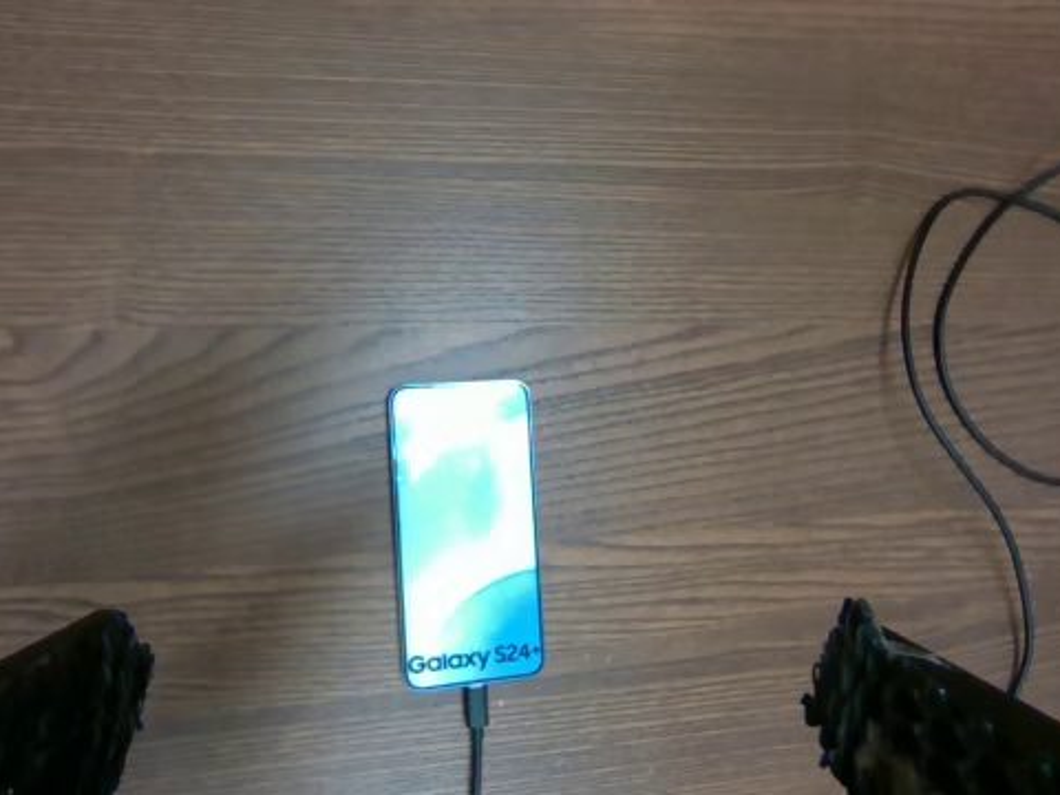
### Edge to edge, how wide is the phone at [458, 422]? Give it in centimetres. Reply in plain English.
The phone at [458, 422] is roughly 7.4 centimetres across.

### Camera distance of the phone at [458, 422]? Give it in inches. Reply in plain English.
The phone at [458, 422] has a depth from the camera of 14.9 inches.

